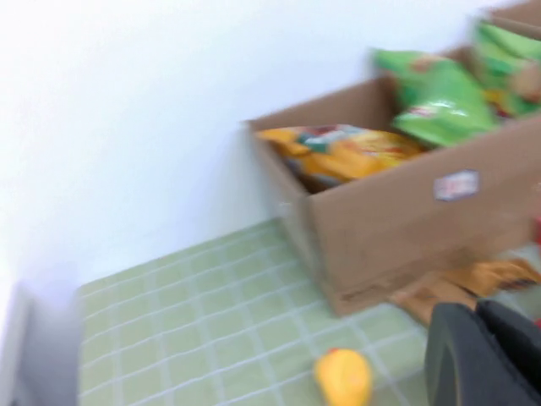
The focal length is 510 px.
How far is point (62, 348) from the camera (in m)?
0.692
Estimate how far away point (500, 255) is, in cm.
54.0
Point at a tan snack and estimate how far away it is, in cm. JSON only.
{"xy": [485, 278], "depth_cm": 50.1}
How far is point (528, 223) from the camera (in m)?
0.530
